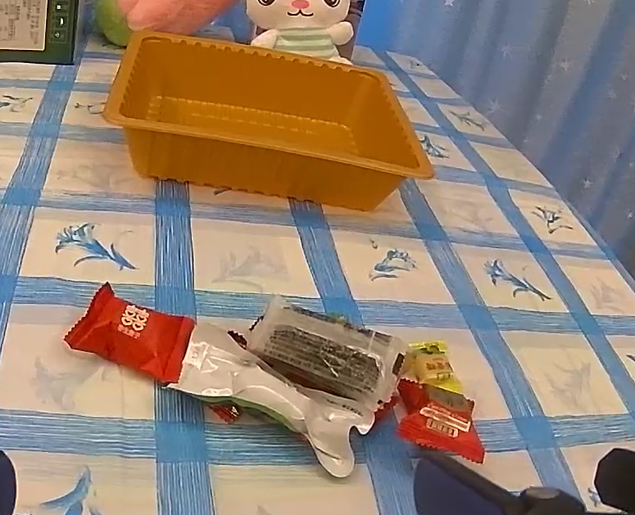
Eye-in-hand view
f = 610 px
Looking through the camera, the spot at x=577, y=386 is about 17.5 in away.
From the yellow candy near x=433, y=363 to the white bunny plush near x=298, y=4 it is 18.9 in.
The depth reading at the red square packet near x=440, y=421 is 13.1 in.
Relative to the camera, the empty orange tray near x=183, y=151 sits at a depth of 19.2 in.
